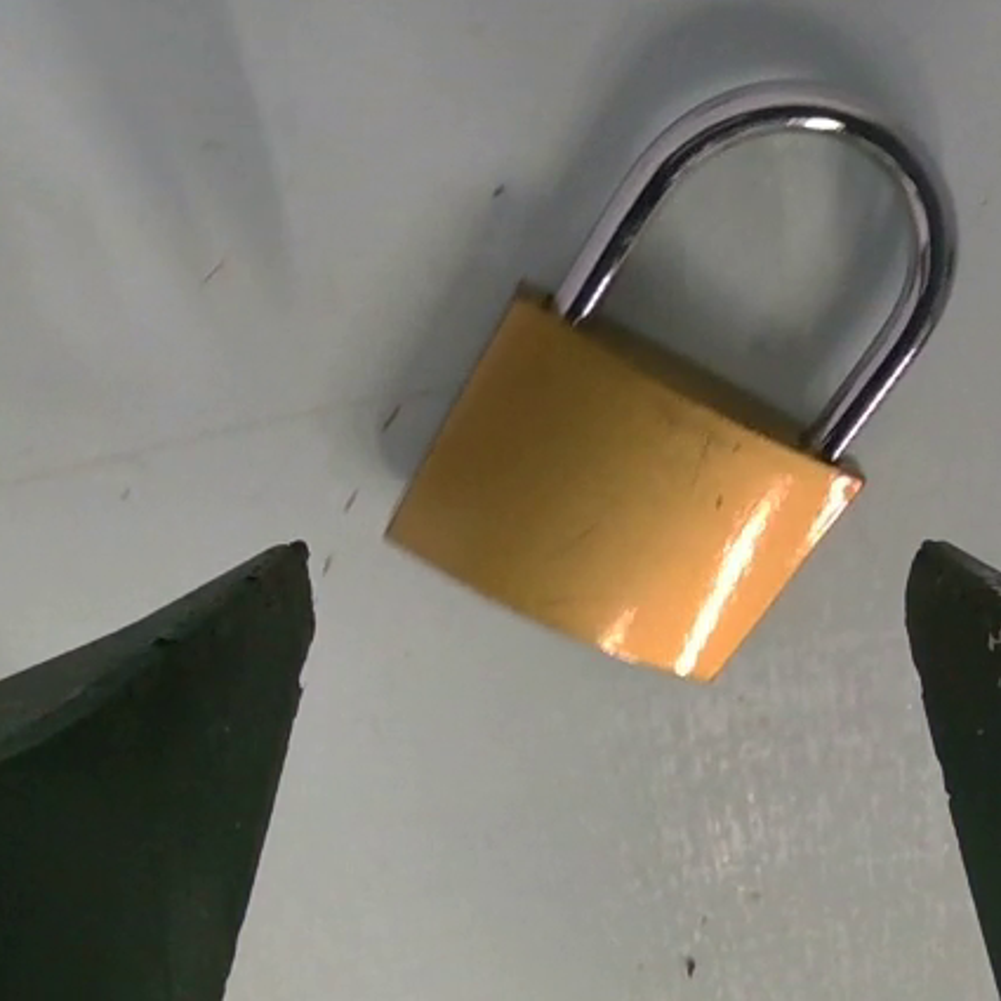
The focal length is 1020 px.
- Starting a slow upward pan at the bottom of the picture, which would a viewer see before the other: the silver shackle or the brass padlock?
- the brass padlock
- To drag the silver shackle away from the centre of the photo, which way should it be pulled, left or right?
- right
